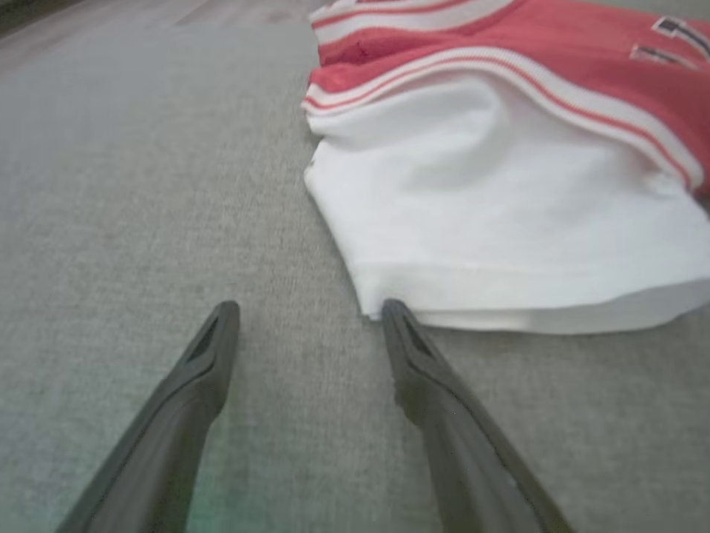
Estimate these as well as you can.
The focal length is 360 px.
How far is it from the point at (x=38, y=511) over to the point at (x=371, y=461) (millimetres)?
About 78 mm.
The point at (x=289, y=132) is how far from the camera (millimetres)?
About 164 mm.
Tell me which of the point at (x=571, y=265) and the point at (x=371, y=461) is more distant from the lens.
The point at (x=571, y=265).
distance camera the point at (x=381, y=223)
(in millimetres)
About 120 mm.
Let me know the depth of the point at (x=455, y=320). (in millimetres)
About 107 mm.
